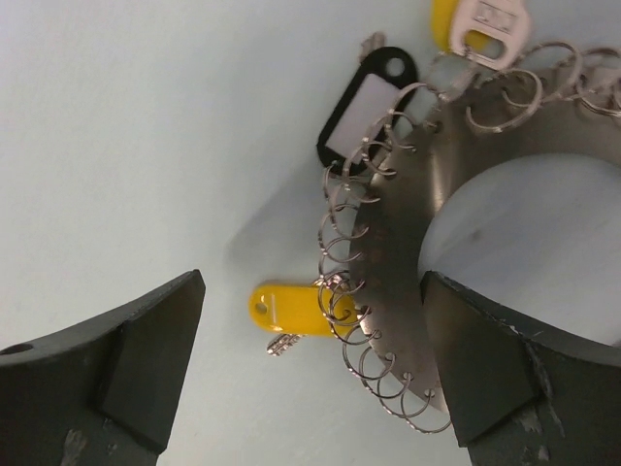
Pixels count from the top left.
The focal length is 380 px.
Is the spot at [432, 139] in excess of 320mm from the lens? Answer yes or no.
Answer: No.
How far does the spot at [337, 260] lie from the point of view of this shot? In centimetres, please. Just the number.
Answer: 15.6
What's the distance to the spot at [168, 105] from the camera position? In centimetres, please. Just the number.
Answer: 15.7
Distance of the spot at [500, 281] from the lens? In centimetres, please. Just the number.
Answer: 14.7
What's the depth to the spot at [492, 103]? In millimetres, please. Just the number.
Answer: 128
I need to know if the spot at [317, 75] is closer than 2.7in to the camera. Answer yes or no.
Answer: No.
